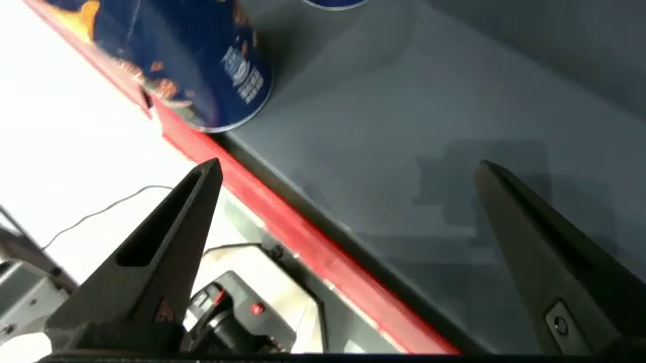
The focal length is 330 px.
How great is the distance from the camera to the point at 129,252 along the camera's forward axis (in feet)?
0.268

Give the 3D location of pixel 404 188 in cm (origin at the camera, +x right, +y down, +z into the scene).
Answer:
(4.2, 0.3, 16.8)

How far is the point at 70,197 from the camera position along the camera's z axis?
124.3cm

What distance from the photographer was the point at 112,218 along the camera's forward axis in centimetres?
120.9

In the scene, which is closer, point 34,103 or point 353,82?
point 353,82

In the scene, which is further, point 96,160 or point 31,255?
point 96,160

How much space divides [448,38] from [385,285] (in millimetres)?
140

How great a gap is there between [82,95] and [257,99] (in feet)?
4.717

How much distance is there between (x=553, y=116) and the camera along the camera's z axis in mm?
168

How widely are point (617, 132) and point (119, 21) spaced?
220 millimetres

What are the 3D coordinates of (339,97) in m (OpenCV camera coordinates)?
(0.010, -0.047, 0.187)

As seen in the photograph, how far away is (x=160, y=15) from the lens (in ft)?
0.375

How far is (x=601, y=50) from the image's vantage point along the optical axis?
17.3 cm

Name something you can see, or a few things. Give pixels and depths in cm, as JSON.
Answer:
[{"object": "can", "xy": [203, 71], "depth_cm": 14.7}]

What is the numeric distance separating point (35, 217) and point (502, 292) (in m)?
1.613

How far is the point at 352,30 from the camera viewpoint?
19.7 cm

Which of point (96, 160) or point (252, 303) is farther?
point (96, 160)

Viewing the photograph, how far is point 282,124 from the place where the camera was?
187mm
